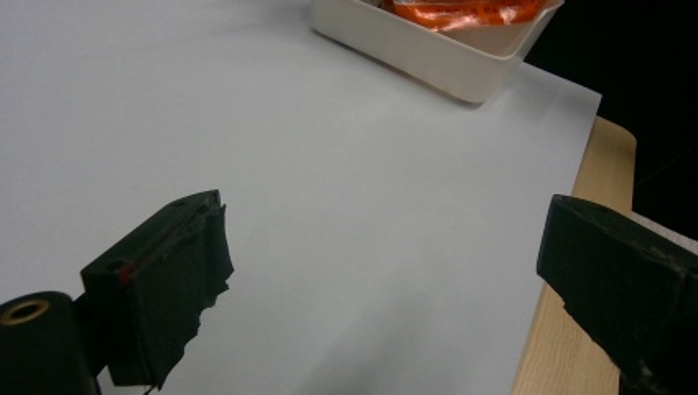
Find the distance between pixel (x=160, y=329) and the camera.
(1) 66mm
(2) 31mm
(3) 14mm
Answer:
1
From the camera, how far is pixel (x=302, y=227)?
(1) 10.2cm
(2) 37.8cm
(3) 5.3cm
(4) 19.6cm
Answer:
4
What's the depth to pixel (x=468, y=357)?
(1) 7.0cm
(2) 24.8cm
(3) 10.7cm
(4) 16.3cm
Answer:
4
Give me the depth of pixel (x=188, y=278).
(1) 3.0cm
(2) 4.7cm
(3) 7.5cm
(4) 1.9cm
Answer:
3
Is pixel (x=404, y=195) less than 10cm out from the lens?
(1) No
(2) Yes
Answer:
1
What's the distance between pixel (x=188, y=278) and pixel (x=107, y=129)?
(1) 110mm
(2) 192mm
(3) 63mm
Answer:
2
